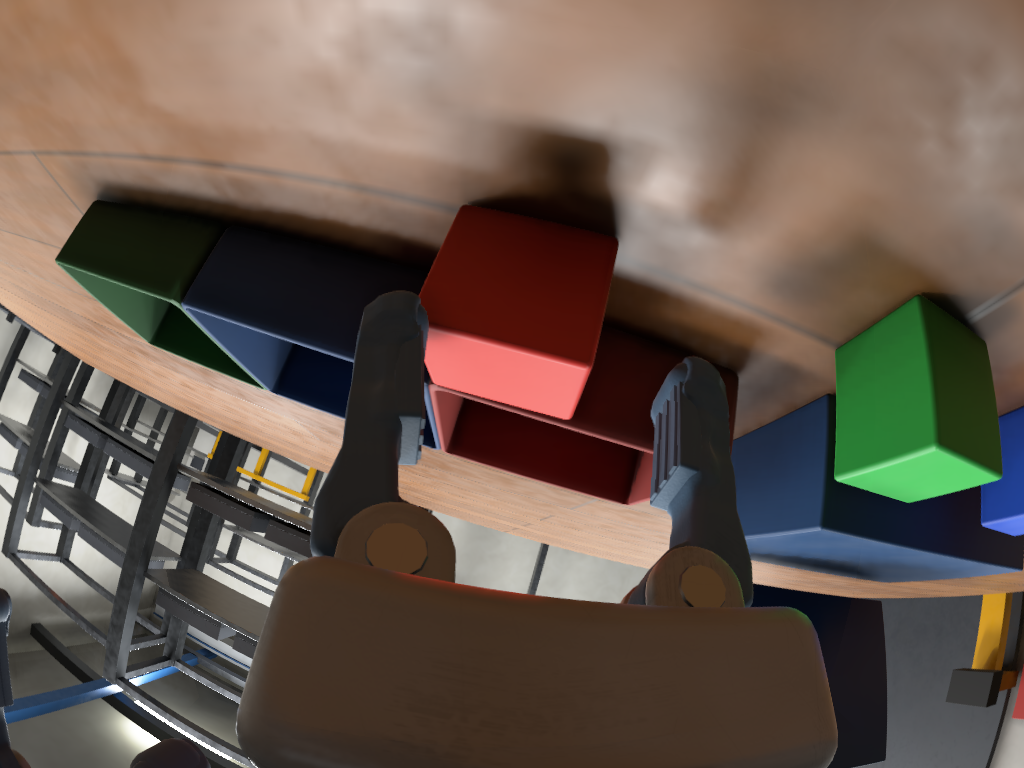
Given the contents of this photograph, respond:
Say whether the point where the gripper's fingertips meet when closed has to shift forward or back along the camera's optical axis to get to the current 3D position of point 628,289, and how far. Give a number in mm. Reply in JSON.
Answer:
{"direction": "forward", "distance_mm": 30}

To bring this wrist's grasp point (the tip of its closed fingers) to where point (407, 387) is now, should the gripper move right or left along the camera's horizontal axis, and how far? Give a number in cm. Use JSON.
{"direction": "left", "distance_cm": 3.1}

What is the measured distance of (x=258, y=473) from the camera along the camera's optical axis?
4.306 meters

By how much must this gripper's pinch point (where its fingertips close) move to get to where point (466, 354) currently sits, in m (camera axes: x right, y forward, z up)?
(-0.022, 0.005, 0.001)

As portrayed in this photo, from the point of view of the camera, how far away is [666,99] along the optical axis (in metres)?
0.084

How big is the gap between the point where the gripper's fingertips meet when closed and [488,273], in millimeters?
28

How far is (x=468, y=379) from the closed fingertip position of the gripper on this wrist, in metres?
0.033

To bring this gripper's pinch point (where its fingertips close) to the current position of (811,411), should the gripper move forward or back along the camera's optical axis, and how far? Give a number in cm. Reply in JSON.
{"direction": "forward", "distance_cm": 5.4}

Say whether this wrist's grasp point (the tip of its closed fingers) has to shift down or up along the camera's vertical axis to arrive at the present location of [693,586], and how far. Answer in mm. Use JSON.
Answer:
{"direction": "down", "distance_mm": 40}

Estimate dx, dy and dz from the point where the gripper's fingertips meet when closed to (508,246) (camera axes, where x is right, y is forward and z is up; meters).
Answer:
(-0.011, 0.005, 0.032)

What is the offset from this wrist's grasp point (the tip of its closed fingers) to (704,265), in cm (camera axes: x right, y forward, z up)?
(4.9, 0.7, 2.9)

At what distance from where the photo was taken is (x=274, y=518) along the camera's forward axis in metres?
2.346

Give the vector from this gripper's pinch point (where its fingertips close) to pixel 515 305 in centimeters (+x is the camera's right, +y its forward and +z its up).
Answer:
(-0.9, -0.2, 1.4)

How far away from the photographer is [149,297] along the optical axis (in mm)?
256

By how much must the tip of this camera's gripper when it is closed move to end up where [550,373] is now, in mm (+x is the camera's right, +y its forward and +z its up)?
(1, 1, -4)

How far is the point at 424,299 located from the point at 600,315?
4.7cm

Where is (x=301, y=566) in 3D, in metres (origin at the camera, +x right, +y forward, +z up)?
(-0.023, 0.045, -0.020)

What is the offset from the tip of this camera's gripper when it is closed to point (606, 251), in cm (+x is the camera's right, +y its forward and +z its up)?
(1.8, 0.5, 3.1)

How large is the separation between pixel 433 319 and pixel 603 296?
4.6cm

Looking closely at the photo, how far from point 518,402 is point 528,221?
58 mm
